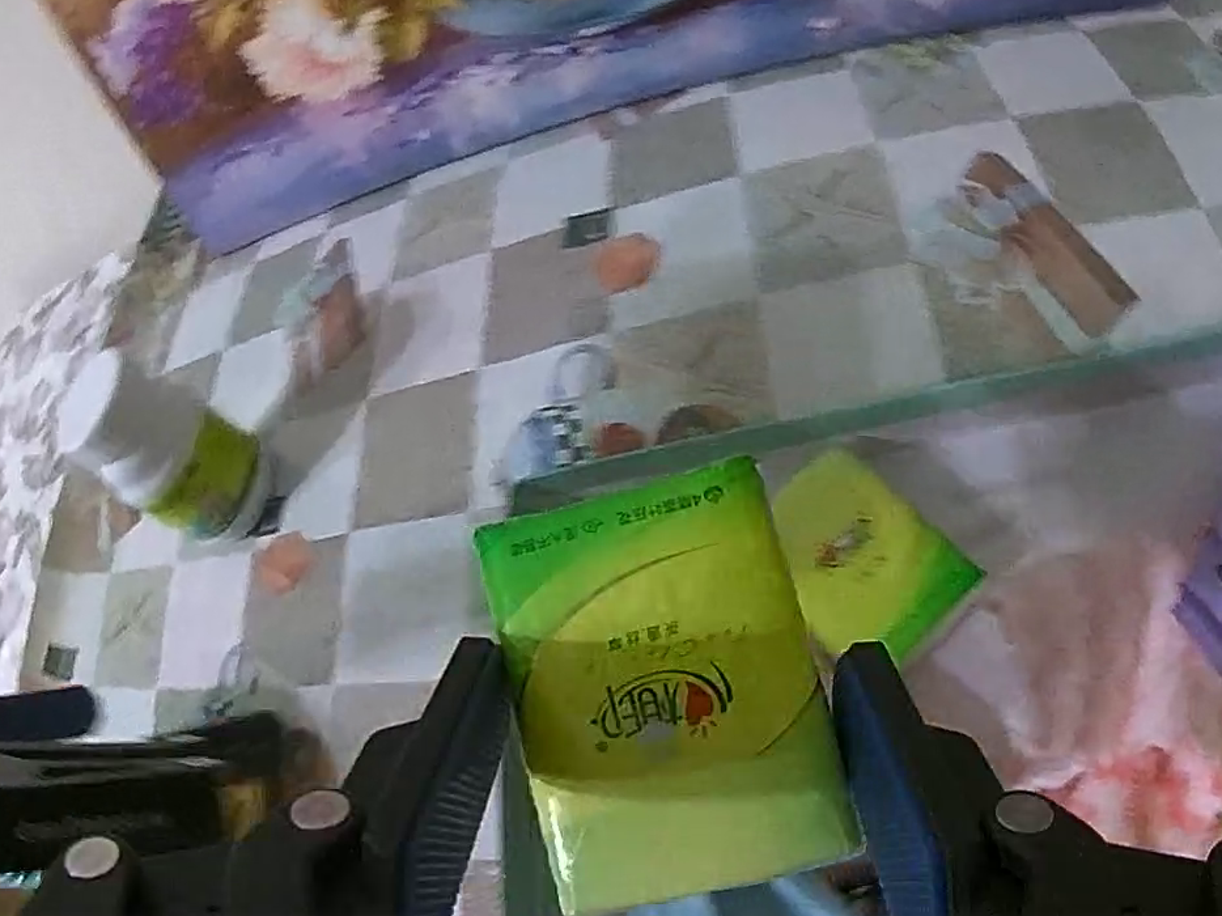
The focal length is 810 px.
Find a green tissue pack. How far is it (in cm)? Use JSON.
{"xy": [673, 712], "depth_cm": 11.0}
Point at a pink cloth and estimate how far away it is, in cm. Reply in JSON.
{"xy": [1073, 677], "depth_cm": 16.4}
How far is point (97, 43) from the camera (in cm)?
34.6
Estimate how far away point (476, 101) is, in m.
0.39
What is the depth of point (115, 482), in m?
0.29
